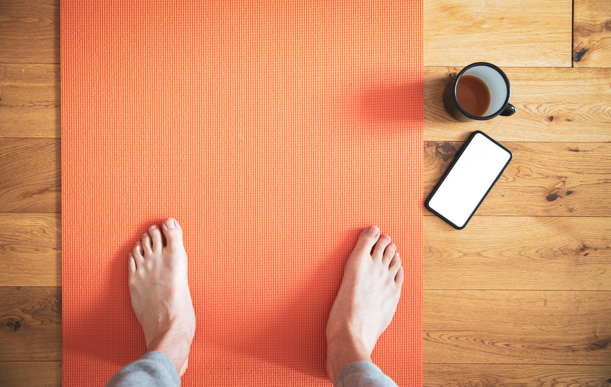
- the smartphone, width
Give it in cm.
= 7.3
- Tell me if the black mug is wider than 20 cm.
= no
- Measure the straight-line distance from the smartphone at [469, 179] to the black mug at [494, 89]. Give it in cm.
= 14.1
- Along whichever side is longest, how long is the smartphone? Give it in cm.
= 15.1
